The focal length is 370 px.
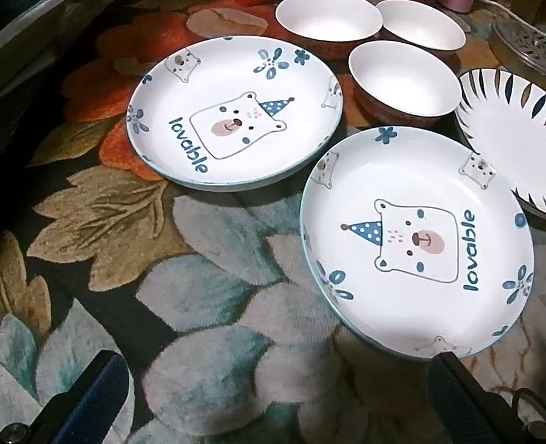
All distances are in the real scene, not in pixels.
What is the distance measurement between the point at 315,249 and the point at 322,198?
0.139 ft

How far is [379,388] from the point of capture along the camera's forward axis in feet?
0.722

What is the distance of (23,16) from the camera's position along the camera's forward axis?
21.6 centimetres

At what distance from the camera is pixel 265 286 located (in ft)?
0.836

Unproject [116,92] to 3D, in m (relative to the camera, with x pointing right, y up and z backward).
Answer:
(-0.168, 0.142, -0.354)

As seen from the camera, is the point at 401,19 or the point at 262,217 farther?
the point at 401,19

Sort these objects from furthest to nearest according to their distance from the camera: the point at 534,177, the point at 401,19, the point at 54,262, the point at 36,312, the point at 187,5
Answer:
the point at 187,5 > the point at 401,19 > the point at 534,177 > the point at 54,262 > the point at 36,312

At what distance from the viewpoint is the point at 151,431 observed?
0.205m

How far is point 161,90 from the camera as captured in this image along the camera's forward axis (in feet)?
1.054

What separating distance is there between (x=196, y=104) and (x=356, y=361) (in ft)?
0.852

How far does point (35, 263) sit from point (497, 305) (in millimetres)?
368

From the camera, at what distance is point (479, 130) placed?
1.068 ft

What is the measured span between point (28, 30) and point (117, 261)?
0.346 metres

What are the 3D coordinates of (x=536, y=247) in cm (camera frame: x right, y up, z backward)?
(24.0, -1.8, -27.0)

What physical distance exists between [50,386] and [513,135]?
1.613 ft

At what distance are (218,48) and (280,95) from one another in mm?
82

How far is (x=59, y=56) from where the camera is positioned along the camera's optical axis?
0.389 m

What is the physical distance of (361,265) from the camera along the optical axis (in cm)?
25.4

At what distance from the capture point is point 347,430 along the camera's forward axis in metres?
0.208

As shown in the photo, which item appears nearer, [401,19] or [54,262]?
[54,262]

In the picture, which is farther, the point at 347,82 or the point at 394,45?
the point at 347,82

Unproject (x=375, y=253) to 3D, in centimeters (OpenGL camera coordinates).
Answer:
(7.5, -2.2, -25.9)

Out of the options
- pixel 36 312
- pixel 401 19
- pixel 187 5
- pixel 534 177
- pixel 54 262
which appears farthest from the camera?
pixel 187 5
